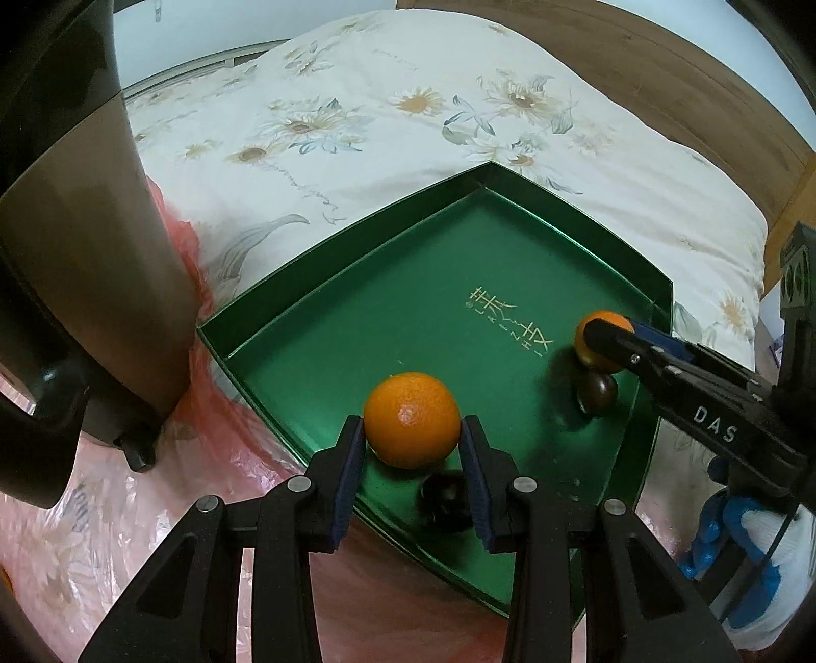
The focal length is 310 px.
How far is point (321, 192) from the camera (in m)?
0.235
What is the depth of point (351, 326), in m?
0.176
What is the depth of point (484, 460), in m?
0.090
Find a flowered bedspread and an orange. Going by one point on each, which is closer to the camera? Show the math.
Flowered bedspread: at (276, 150), depth: about 27.5 cm
Orange: at (412, 417), depth: about 10.6 cm
Comparison: 10.6 < 27.5
Closer: orange
